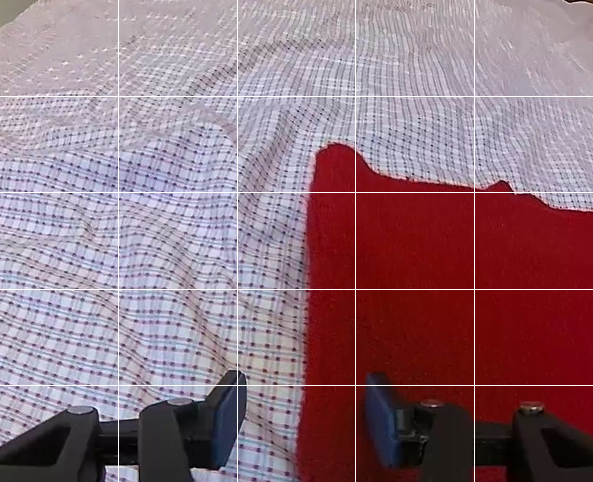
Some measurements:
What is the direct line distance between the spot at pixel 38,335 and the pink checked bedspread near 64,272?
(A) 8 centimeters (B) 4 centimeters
B
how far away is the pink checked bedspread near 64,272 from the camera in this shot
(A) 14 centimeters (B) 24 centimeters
B
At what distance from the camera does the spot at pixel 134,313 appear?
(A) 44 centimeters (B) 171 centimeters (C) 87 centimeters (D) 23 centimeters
D
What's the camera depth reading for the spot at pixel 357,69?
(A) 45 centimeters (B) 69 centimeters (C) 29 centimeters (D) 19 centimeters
A
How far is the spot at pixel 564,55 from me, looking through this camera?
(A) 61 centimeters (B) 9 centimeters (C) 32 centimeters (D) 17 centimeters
A
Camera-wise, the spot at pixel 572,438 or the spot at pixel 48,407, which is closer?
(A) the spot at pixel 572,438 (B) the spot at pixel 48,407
A
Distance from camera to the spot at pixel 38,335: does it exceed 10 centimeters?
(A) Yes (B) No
A
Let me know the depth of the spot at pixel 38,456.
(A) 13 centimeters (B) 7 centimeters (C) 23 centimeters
B
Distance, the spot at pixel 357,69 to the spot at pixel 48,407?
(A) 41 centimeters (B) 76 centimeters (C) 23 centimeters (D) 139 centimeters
A
